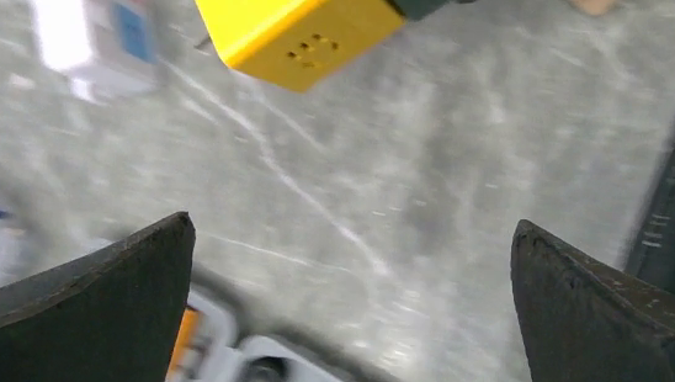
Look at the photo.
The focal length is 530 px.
### What's the distance from my viewpoint to the surface at 461,269?
A. 54.0 cm
B. 31.4 cm
B

### What's the distance from my viewpoint to the surface at 154,330?
A. 7.7 cm
B. 2.9 cm
C. 4.8 cm
D. 12.6 cm
D

### What's the distance from my viewpoint to the surface at 24,325?
A. 5.3 cm
B. 12.1 cm
C. 8.0 cm
D. 18.2 cm
C

